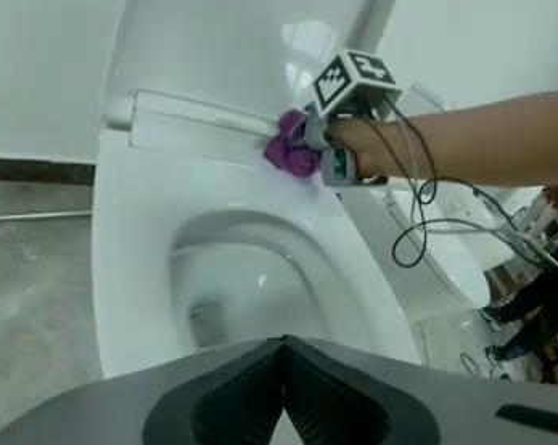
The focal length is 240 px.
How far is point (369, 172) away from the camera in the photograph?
29.1 centimetres

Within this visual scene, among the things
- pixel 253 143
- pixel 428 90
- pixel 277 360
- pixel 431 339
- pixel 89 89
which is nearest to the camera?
pixel 277 360

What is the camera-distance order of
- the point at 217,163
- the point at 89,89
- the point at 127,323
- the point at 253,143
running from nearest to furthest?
the point at 127,323, the point at 217,163, the point at 253,143, the point at 89,89

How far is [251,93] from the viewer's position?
14.82 inches

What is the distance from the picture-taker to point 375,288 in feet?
1.09

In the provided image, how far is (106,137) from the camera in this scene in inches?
10.31

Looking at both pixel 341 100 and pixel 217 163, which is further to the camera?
pixel 217 163

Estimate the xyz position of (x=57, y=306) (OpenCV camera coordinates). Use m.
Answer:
(-0.545, 0.210, 0.460)

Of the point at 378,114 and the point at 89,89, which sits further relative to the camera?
the point at 89,89

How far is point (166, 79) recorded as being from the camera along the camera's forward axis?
0.991 feet

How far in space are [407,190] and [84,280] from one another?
3.385 feet

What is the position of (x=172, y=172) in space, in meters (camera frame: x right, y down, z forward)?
(-0.134, -0.063, 0.289)

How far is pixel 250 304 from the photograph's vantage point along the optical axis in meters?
0.49

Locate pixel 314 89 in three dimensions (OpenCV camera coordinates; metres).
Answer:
(0.045, -0.170, 0.285)

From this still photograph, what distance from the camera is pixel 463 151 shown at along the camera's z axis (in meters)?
0.20

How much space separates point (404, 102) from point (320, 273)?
58.0 centimetres

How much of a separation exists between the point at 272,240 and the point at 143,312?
0.990 ft

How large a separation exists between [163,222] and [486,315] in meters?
2.09

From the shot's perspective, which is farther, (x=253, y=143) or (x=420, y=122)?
(x=253, y=143)

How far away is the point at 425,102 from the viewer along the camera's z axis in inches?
22.71

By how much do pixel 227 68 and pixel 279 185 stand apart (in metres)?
0.20

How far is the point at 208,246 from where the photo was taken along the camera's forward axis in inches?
17.16

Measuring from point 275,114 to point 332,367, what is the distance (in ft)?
1.39
